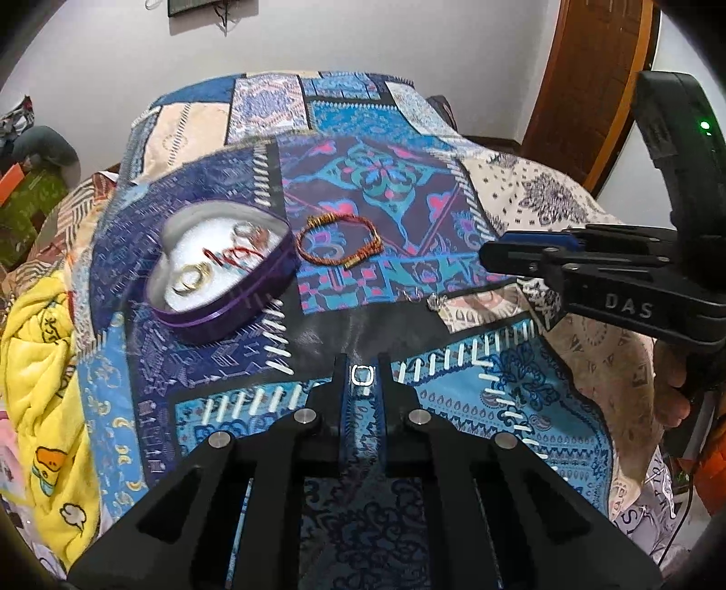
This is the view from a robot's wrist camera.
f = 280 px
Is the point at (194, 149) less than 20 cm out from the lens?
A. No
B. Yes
A.
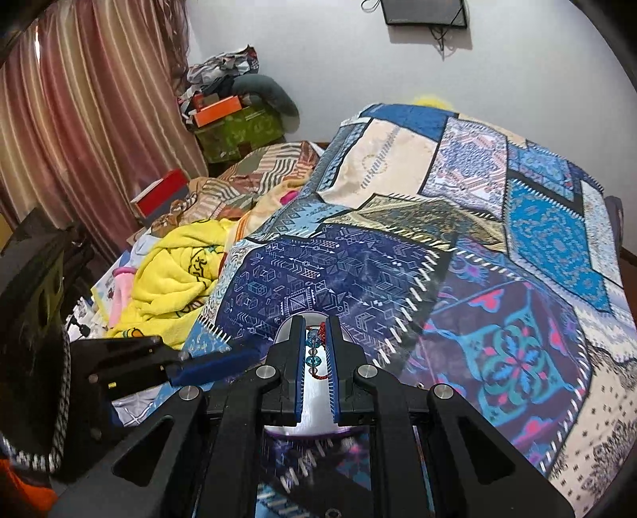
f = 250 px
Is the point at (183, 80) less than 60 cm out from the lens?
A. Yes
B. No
B.
